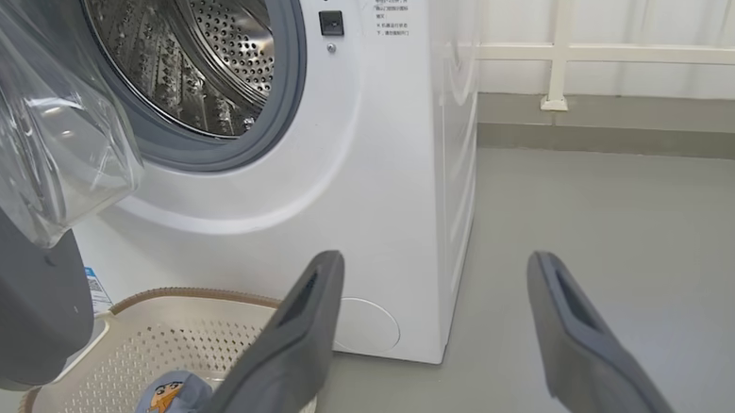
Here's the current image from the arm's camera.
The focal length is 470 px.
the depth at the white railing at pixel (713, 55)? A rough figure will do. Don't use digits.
One hundred two centimetres
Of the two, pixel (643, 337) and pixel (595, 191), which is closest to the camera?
Pixel (643, 337)
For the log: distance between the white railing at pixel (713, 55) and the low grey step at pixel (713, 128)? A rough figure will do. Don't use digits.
Eighteen centimetres
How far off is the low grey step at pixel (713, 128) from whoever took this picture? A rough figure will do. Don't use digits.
One hundred two centimetres
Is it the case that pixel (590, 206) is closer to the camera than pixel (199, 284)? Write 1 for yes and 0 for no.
0
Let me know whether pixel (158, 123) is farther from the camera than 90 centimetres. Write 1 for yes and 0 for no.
0
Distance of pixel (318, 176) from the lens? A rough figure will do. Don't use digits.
Fifty-two centimetres
